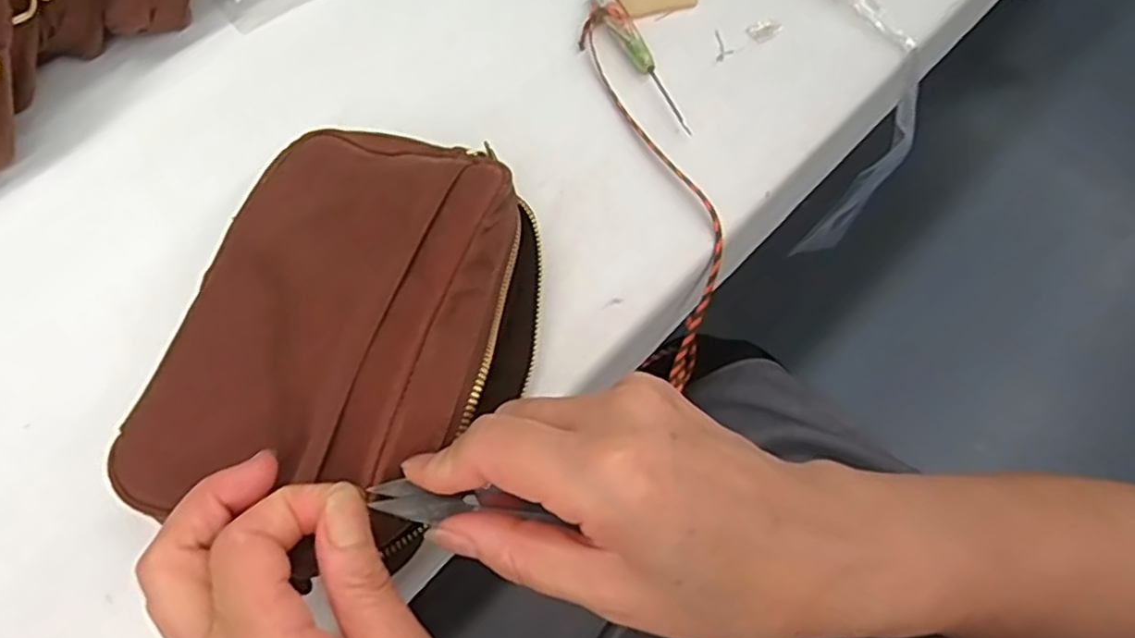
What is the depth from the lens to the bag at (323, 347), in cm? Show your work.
Edge pixels: (154, 371), (530, 371)
Actual size across the view ≈ 15.7 cm
Size in pixels = 530 - 154 = 376 px
Focal length ≈ 690 px
Distance = focal length · actual size / size in pixels = 690 · 15.7 / 376 = 28.8 cm
